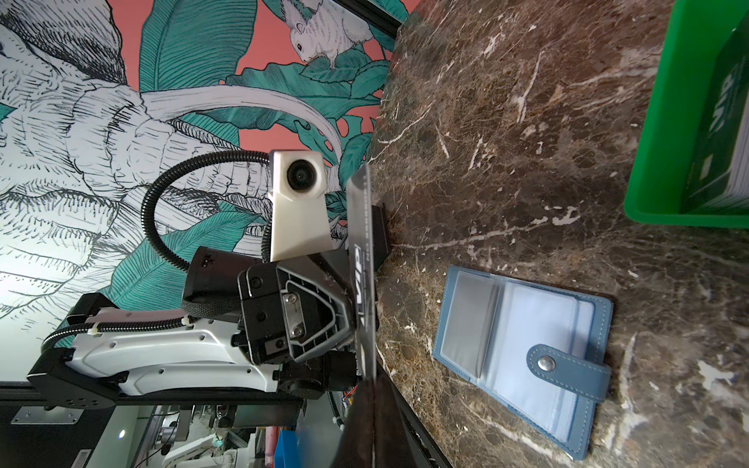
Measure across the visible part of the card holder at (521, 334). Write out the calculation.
Real size: about 16.2 cm
Opposite edges: (435, 345), (608, 382)
Apparent size = sqrt((608 - 435)^2 + (382 - 345)^2) = 177 px
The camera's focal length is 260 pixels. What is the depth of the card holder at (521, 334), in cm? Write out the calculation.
Depth = focal length * real size / apparent size = 260 * 16.2 / 177 = 23.8 cm
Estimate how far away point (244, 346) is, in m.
0.296
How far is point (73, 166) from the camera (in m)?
0.521
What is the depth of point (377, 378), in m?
0.088
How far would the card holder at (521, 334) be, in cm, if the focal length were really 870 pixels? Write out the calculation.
Depth = focal length * real size / apparent size = 870 * 16.2 / 177 = 79.6 cm
